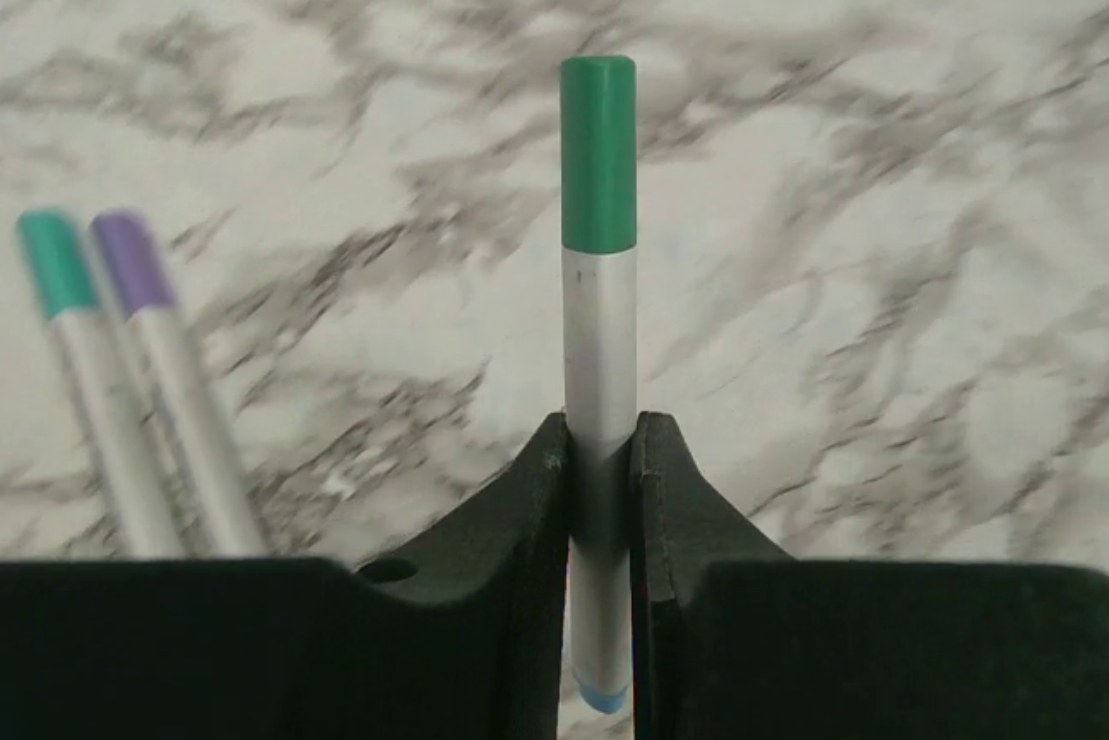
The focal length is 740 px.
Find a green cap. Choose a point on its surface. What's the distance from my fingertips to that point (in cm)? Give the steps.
Where the fingertips would meet: at (607, 430), depth ≈ 14.9 cm
Green cap: at (598, 79), depth ≈ 10.8 cm
Forward = object depth - fingertip depth = 10.8 - 14.9 = -4.1 cm
Right of the fingertips ≈ 0.1 cm
Down from the fingertips ≈ -5.6 cm
Straight-line distance = √(forward² + right² + down²) = √((-4.1)² + 0.1² + (-5.6)²) = 6.9 cm
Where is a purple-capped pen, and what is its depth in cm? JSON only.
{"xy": [206, 449], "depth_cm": 20.6}
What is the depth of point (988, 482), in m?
0.298
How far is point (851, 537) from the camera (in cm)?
27.2
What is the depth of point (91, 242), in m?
0.211
